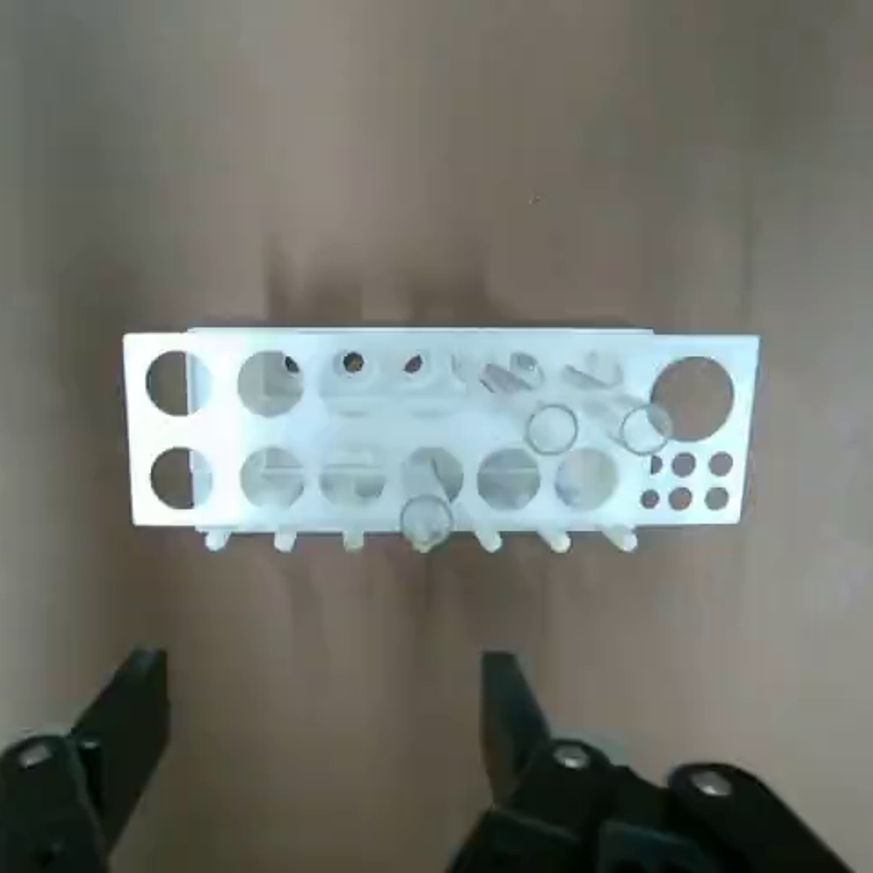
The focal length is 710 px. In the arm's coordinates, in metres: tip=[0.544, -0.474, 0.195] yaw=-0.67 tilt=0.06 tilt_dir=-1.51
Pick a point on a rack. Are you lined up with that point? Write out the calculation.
Rack: at (464, 428)
Going straight down, the gripper lands at: (336, 539)
Offset right in the picture: about 0.045 m
Offset up in the picture: about 0.041 m
Picture right, in the arm's axes = (cos(yaw), sin(yaw)) = (cos(-0.67), sin(-0.67)) = (0.784, -0.621)
Picture up, in the arm's axes = (-sin(yaw), cos(yaw)) = (0.621, 0.784)
Move = offset right * picture right + offset up * picture up = 0.045 * (0.784, -0.621) + 0.041 * (0.621, 0.784) = (0.061, 0.004) m
Target = tip + move = (0.544, -0.474) + (0.061, 0.004) = (0.605, -0.470) m
Distance to move = sqrt(0.061^2 + 0.004^2) = 0.061 m
Lined up (within 0.02 m)? 0.061 >= 0.02, so no
